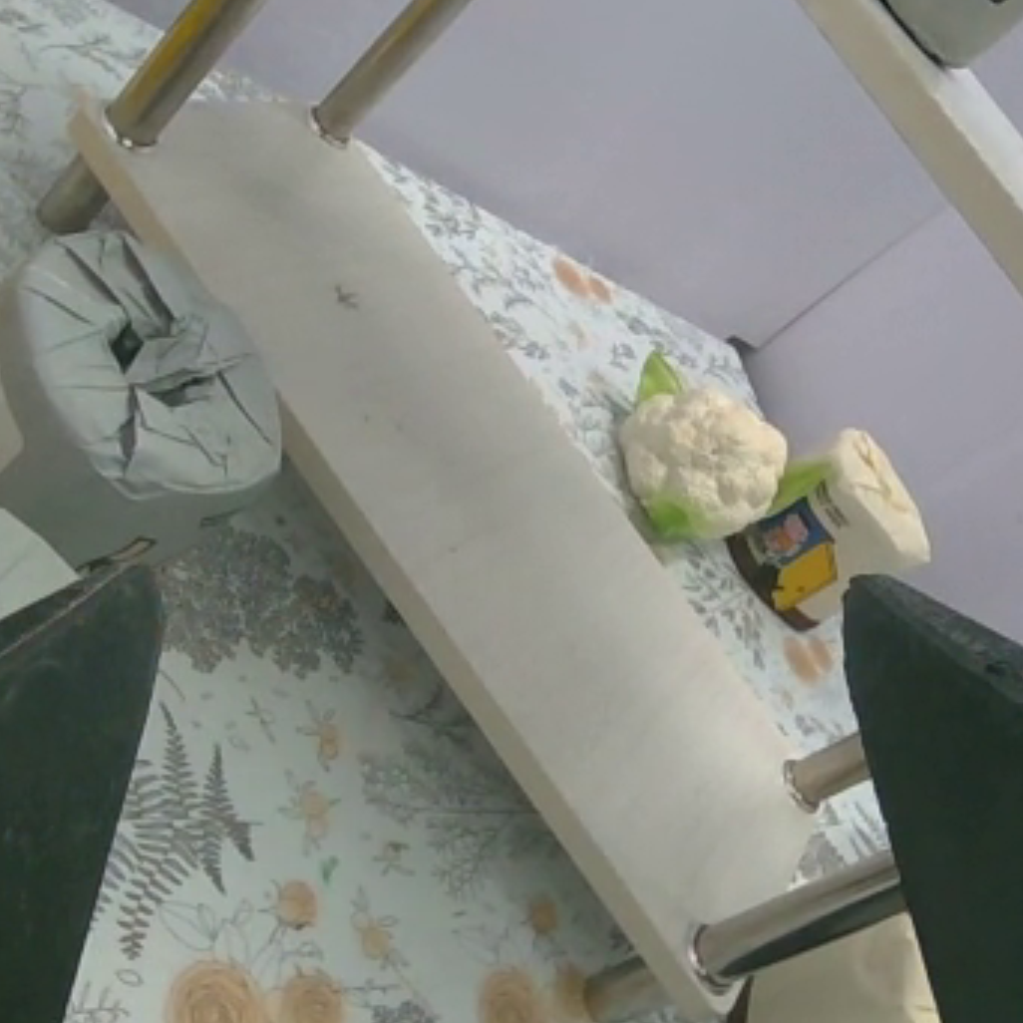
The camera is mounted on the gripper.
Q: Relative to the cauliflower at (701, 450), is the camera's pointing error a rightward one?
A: no
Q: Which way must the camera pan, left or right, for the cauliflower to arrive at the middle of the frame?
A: right
